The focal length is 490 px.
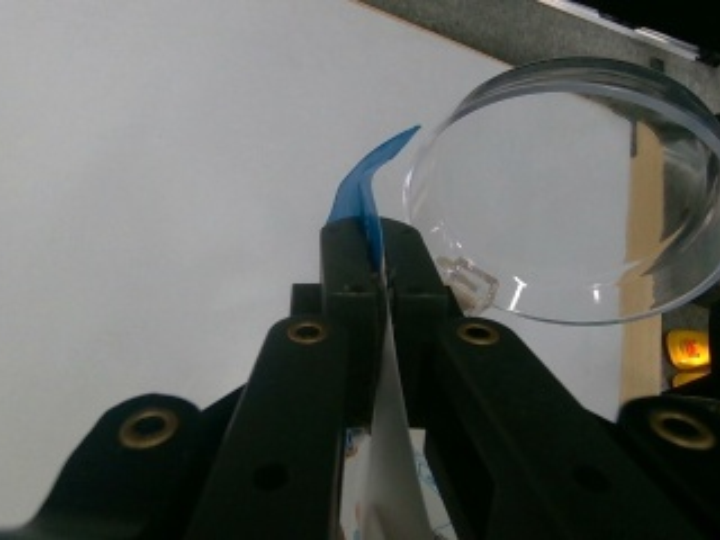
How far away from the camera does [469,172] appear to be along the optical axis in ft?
0.453

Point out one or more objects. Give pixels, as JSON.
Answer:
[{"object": "clear round dish", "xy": [577, 192]}]

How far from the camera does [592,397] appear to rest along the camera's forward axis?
28.9cm

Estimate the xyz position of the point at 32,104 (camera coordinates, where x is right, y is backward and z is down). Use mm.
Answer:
(-177, -252, -89)

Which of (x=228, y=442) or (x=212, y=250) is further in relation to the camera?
(x=212, y=250)

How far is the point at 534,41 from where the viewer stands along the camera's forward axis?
1.308m

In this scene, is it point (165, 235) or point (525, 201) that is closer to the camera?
point (525, 201)

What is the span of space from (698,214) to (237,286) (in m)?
0.196

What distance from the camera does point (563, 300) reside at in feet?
0.501

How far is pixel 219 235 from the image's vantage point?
10.13 inches

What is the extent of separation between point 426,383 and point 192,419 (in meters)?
0.040

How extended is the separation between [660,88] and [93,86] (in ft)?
0.899

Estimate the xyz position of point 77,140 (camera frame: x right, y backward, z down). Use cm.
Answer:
(-15.2, -25.2, -6.9)

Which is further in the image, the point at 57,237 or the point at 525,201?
the point at 57,237

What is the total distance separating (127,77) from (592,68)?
25.5 cm

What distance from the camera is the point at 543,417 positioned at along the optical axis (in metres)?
0.062

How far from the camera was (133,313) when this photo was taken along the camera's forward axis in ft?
0.762

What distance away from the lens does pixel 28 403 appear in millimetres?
208
